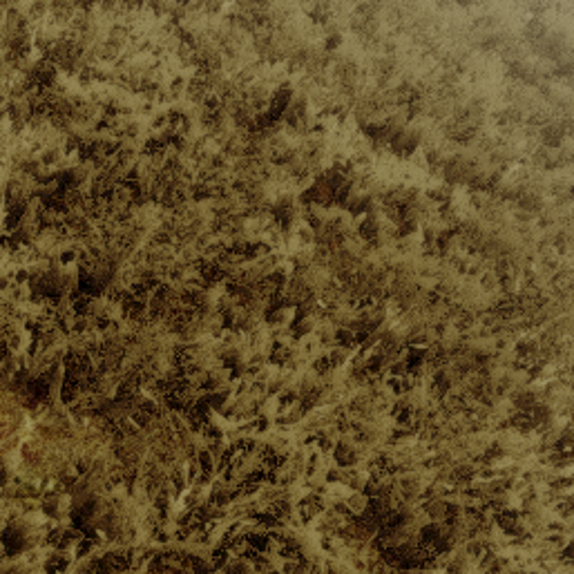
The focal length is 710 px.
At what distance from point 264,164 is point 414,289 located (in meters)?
1.24

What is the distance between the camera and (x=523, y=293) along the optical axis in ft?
15.7

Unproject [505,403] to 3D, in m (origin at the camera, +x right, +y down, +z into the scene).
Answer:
(1.20, 0.58, 4.15)

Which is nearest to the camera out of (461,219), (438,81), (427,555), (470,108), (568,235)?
(427,555)

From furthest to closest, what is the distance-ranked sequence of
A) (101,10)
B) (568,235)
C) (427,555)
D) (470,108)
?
(470,108) → (568,235) → (101,10) → (427,555)

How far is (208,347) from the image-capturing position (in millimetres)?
3502

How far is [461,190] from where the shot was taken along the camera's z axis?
5337 millimetres

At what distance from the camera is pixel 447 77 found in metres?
6.29

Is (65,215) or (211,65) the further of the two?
(211,65)

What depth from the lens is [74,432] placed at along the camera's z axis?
134 inches

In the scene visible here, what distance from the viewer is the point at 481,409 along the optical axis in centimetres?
420

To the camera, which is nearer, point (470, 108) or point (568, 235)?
point (568, 235)

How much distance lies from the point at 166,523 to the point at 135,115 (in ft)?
6.39

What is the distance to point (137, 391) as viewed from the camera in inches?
135

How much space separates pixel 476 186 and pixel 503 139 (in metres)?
0.45

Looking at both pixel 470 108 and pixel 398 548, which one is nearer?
pixel 398 548

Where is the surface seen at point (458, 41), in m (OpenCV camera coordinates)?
(1.72, -2.46, 6.75)

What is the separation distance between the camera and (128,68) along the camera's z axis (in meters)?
3.95

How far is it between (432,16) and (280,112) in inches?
101

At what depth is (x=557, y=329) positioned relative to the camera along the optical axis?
15.3 ft

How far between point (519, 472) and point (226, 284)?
1.81 m

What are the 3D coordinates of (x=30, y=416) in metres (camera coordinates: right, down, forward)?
(-1.12, 0.52, 3.34)

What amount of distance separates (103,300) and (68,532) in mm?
952
